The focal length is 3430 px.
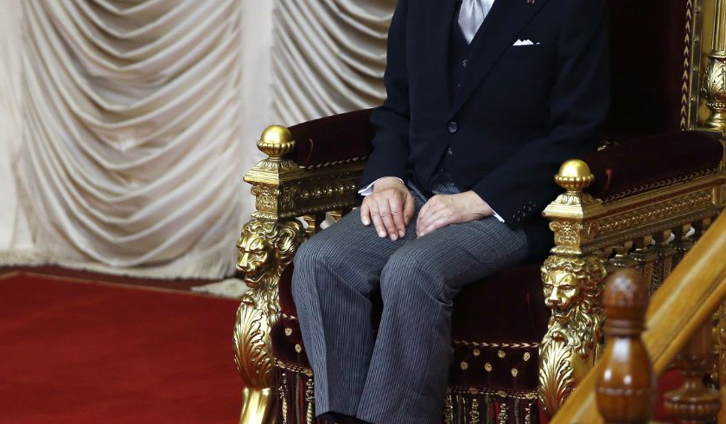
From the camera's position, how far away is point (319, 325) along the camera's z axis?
281 inches

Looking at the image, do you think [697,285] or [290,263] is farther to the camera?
[290,263]

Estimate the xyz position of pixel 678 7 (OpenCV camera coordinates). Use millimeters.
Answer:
(737, -478, 8019)

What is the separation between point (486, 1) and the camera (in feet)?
25.3

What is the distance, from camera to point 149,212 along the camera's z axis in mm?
12423

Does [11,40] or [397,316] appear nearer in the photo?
[397,316]

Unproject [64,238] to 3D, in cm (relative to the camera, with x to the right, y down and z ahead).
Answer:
(-111, 10, 1272)

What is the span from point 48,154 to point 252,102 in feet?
3.43

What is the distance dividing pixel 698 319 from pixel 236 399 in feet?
15.1

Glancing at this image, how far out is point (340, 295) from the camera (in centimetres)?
715

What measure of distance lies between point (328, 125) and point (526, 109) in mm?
567

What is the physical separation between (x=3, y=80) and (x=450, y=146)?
5.51 meters

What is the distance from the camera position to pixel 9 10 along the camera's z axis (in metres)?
12.8

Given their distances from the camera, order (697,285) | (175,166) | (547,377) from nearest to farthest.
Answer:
(697,285)
(547,377)
(175,166)

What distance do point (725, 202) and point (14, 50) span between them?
5.31 meters

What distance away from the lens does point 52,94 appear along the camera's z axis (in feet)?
41.6

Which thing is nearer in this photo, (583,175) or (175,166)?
(583,175)

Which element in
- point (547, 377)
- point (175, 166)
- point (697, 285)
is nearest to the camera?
point (697, 285)

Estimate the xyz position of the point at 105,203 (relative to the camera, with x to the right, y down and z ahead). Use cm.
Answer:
(-94, -3, 1257)

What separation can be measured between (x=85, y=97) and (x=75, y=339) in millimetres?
2313

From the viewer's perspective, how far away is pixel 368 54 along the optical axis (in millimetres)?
11480

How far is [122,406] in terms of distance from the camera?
29.2 feet

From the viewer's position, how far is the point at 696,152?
302 inches
